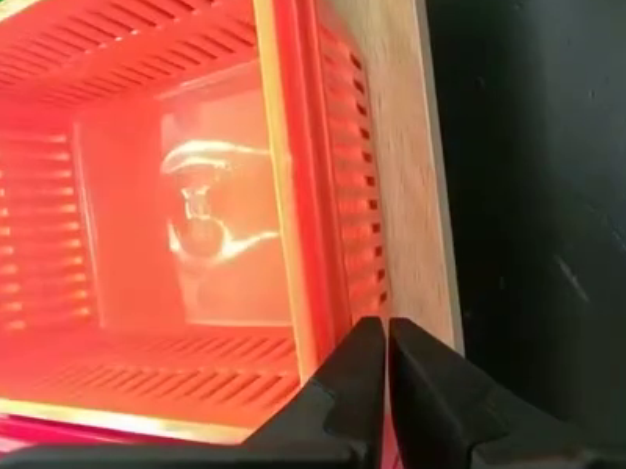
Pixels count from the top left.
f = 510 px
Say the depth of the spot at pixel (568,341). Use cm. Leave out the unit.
27.9
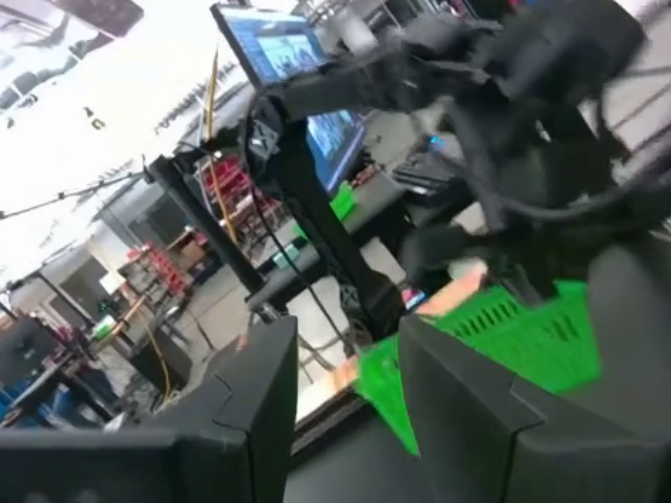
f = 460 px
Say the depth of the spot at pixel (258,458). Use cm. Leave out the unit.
6.1
